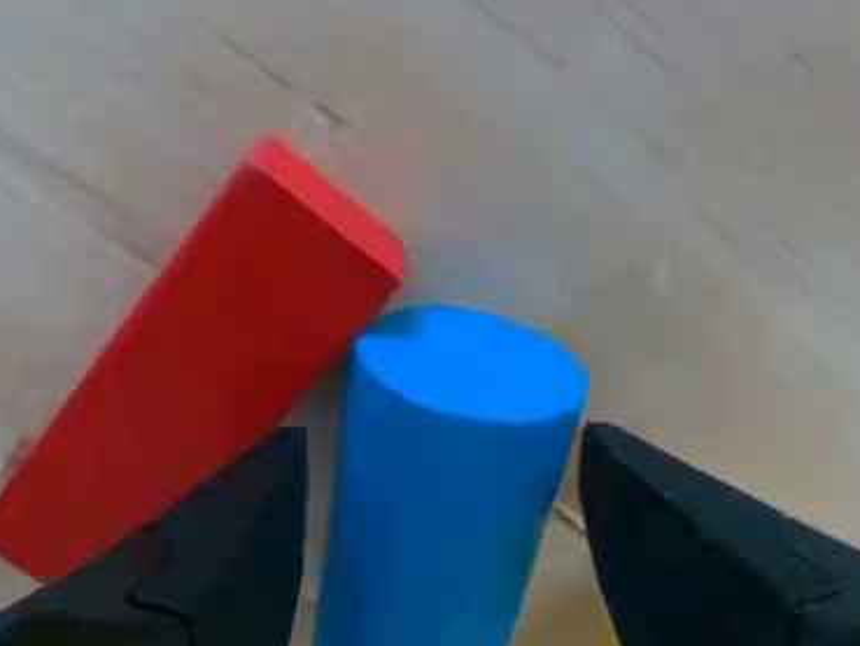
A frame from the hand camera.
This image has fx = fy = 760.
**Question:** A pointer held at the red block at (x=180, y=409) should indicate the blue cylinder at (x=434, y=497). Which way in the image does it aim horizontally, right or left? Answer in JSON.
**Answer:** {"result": "right"}

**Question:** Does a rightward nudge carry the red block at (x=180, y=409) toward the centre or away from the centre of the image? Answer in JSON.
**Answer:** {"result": "toward the centre"}

